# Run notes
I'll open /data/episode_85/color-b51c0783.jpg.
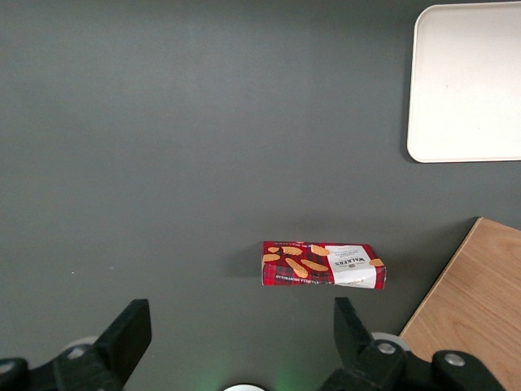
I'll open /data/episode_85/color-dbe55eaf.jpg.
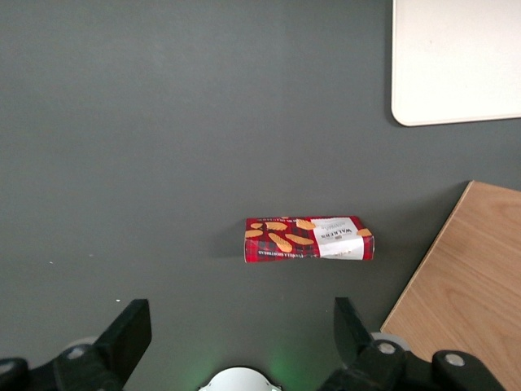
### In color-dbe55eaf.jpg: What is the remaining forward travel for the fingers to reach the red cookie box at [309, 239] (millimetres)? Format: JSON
{"answer_mm": 366}

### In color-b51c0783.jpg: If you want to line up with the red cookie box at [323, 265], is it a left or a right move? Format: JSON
{"answer": "right"}

